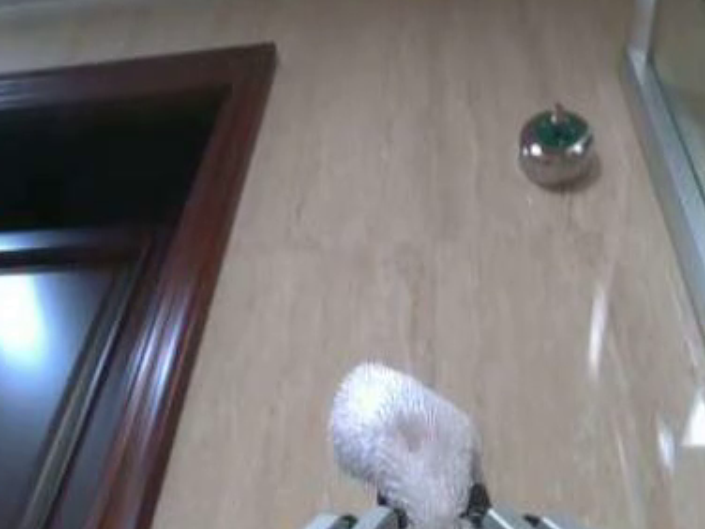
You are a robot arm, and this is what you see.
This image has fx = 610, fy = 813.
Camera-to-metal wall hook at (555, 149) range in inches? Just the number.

28.4

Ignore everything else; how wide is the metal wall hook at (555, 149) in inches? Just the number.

3.5

